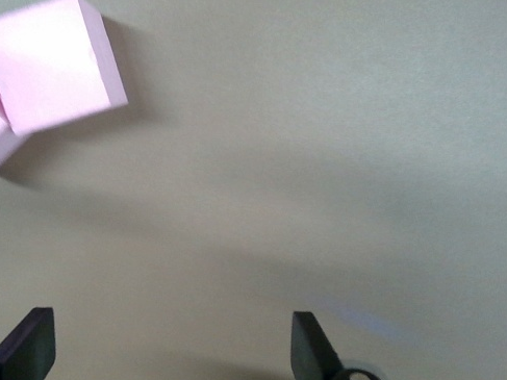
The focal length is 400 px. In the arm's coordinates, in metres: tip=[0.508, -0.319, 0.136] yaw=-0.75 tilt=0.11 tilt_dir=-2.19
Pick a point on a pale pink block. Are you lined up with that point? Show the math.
Pale pink block: pixel (48, 52)
Spot straight below the gripper: (182, 225)
Offset right in the picture: about -0.069 m
Offset up in the picture: about 0.121 m
Picture right, in the arm's axes = (cos(yaw), sin(yaw)) = (cos(-0.75), sin(-0.75)) = (0.732, -0.682)
Picture up, in the arm's axes = (-sin(yaw), cos(yaw)) = (0.682, 0.732)
Move = offset right * picture right + offset up * picture up = -0.069 * (0.732, -0.682) + 0.121 * (0.682, 0.732) = (0.032, 0.136) m
Target = tip + move = (0.508, -0.319) + (0.032, 0.136) = (0.540, -0.183) m
Length of the move = sqrt(0.032^2 + 0.136^2) = 0.140 m
Lined up (within 0.02 m)? 0.140 >= 0.02, so no
